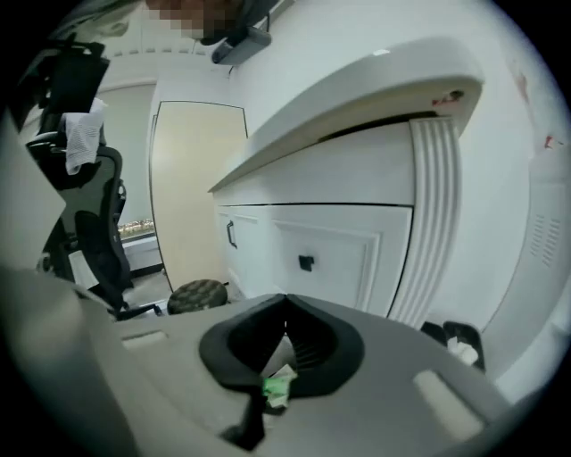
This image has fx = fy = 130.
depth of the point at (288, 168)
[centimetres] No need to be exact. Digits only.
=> 23
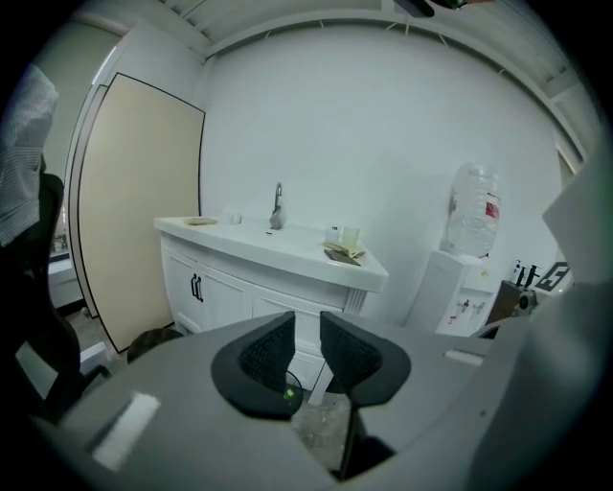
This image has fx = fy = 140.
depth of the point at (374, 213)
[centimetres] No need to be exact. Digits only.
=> 71
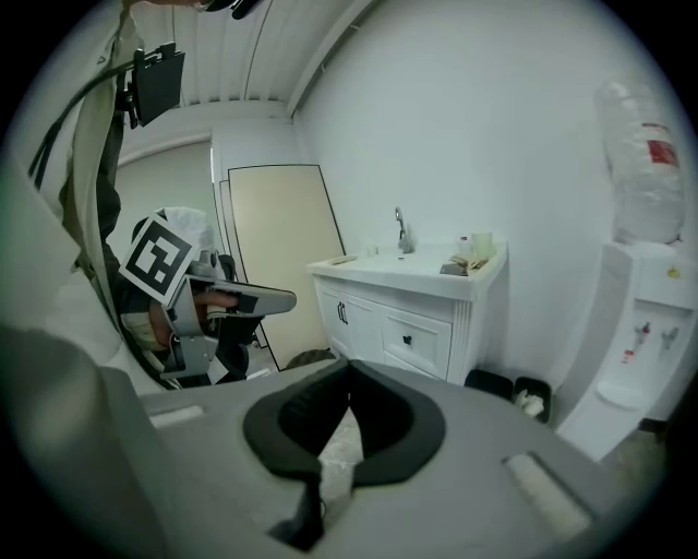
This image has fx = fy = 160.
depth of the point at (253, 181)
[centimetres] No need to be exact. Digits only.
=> 118
